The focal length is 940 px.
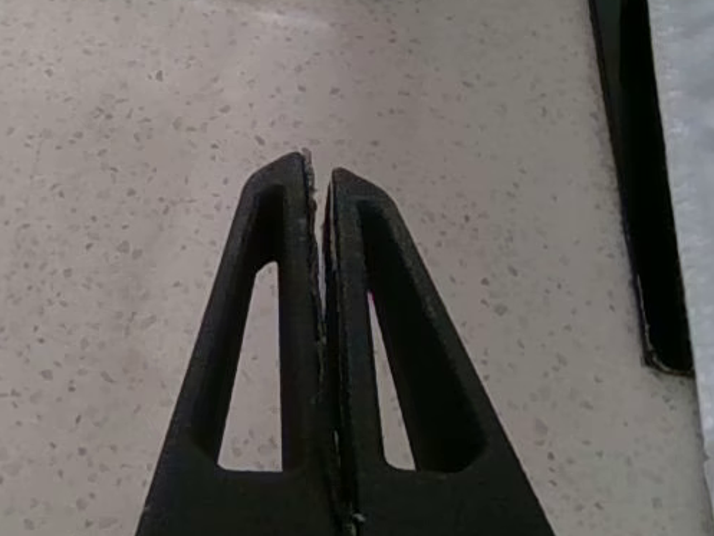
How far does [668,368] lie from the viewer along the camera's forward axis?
31.1cm

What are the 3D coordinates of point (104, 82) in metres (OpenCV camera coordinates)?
(-0.091, -0.067, 0.324)

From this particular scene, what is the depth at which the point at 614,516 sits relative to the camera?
0.957 ft

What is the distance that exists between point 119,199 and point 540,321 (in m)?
0.143

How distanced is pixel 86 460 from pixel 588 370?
158 mm

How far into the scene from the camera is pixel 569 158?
0.338 meters

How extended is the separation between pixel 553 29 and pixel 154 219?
0.166m

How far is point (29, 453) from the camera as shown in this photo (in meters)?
0.271

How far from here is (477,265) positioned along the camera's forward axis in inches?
12.48

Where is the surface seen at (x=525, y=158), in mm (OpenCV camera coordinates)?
(57, -38, 335)

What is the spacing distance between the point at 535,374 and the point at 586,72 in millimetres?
119

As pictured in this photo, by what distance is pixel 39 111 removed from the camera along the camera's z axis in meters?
0.316

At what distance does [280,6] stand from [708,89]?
0.154 metres

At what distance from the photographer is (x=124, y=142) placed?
0.316 m

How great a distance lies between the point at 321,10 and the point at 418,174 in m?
0.076

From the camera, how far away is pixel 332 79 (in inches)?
13.28

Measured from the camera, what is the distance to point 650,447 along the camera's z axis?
0.990ft

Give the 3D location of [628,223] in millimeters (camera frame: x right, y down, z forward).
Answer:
(89, -15, 330)
